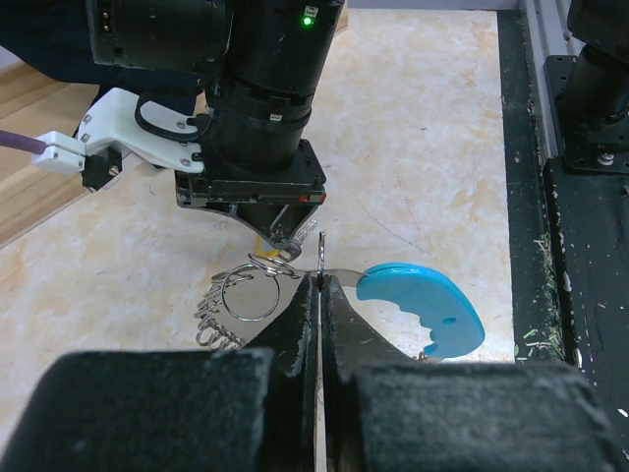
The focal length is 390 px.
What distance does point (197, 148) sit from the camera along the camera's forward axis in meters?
0.238

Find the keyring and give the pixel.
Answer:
[252,290]

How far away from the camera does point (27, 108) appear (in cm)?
52.0

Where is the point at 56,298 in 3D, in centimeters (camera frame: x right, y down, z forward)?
(-23.7, 5.6, 34.3)

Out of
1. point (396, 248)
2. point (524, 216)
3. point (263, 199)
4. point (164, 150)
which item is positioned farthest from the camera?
point (524, 216)

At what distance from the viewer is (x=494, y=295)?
1.012 feet

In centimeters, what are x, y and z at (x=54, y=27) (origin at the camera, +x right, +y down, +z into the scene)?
(-28.1, -22.2, 40.3)

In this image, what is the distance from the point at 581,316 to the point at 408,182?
0.186 metres

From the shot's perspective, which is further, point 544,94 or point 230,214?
point 544,94

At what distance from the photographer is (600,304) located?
0.962 ft

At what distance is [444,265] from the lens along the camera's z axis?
0.329 metres

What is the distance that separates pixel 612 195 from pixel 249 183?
1.089 ft

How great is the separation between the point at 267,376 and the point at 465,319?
173mm

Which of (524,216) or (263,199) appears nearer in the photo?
(263,199)

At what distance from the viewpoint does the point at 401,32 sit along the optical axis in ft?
1.819

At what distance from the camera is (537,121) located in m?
0.436

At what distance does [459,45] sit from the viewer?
0.522 metres

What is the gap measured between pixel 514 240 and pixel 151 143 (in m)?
0.312
